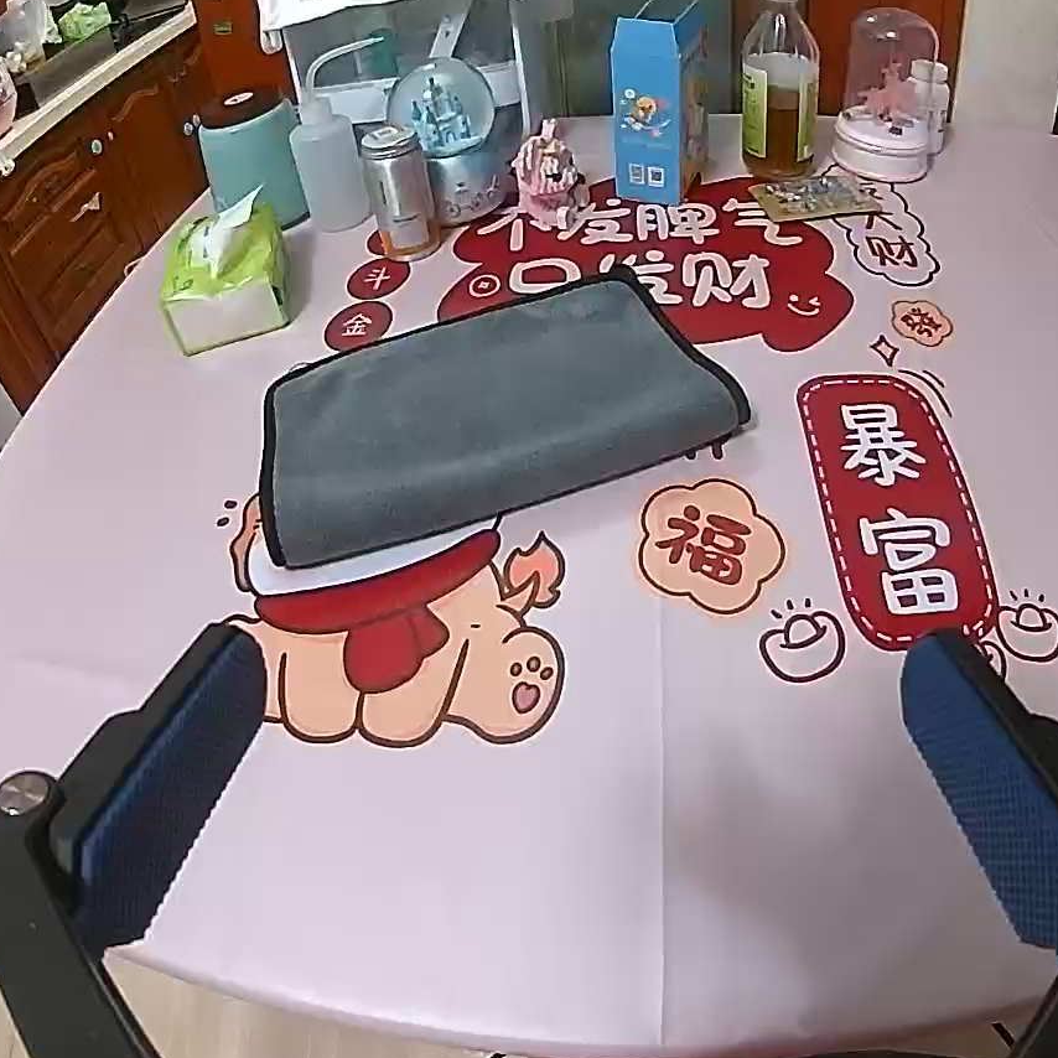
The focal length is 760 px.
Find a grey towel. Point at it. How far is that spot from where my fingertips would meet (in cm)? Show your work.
Where the fingertips would meet: at (574, 615), depth ≈ 13.1 cm
Grey towel: at (452, 424), depth ≈ 48.3 cm
Forward = object depth − fingertip depth = 48.3 − 13.1 = 35.2 cm
Right of the fingertips ≈ -7.8 cm
Down from the fingertips ≈ -3.0 cm
Distance = √(forward² + right² + down²) = √(35.2² + (-7.8)² + (-3.0)²) = 36.2 cm
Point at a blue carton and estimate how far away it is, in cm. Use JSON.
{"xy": [658, 55], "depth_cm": 58.8}
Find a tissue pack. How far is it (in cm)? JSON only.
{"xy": [224, 262], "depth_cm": 56.2}
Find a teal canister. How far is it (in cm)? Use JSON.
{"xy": [245, 139], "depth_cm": 64.6}
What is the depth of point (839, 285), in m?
0.58
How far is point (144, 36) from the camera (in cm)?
164.6
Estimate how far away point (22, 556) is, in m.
0.44
